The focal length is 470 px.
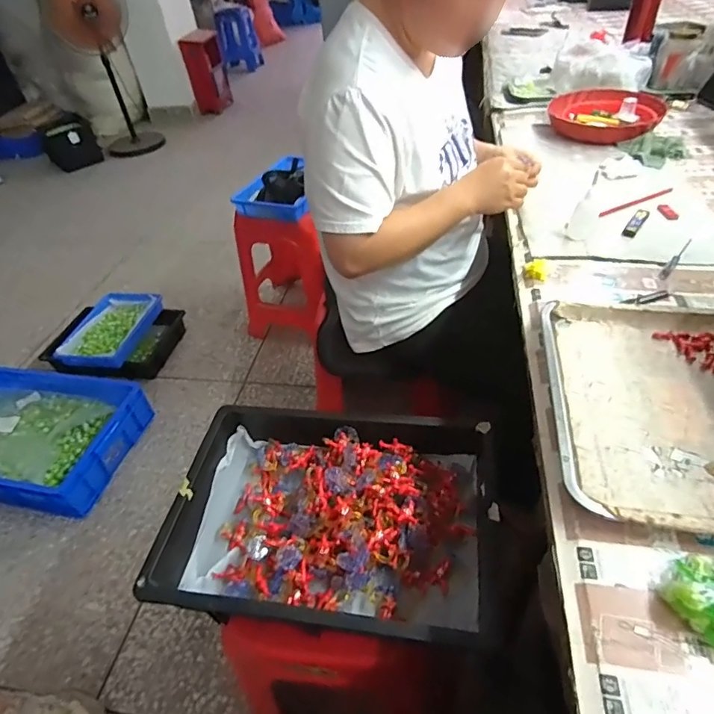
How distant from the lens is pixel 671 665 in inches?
13.72

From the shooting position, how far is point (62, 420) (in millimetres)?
1451

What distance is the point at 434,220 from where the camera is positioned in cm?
72.6

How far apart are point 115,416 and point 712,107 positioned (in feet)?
5.556

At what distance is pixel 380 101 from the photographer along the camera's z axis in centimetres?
66.3

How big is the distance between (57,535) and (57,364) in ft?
1.904

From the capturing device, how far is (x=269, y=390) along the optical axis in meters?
1.533

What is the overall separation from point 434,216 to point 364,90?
0.200 metres

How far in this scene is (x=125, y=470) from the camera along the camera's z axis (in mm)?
1388

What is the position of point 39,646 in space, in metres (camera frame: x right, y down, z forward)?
(-0.708, 0.645, 1.050)

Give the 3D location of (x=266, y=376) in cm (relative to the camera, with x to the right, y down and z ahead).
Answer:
(-30.6, 6.4, 159.0)

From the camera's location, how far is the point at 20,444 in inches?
54.80

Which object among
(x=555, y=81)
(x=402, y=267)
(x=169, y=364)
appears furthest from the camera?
(x=169, y=364)

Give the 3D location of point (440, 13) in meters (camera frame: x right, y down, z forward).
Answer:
(0.112, -0.462, 0.635)

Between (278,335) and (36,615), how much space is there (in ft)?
3.384

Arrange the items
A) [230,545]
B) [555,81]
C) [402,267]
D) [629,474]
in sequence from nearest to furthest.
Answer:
[629,474] < [230,545] < [402,267] < [555,81]

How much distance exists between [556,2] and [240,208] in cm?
180.2

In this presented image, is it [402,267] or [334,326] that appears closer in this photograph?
[402,267]

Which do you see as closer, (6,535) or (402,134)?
(402,134)

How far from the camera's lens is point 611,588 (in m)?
0.387

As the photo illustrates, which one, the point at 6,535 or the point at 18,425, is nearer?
the point at 6,535

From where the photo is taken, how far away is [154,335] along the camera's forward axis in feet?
5.662

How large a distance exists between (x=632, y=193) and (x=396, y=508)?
695mm
